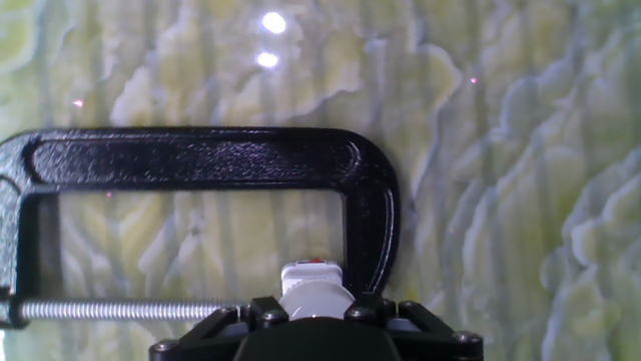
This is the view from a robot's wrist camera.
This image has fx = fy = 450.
The black cast C-clamp at pixel (209, 159) sits 317 mm from the camera.
As the crow flies, the black cast C-clamp at pixel (209, 159) to the spot at pixel (604, 199) is 296 mm.
Measured from the camera, the spot at pixel (604, 199) is 346 mm away.
From the lens, the spot at pixel (264, 199) is about 333 mm away.
In the real scene, the spot at pixel (319, 275) and the spot at pixel (80, 265) are separated by 174 mm, point to point.
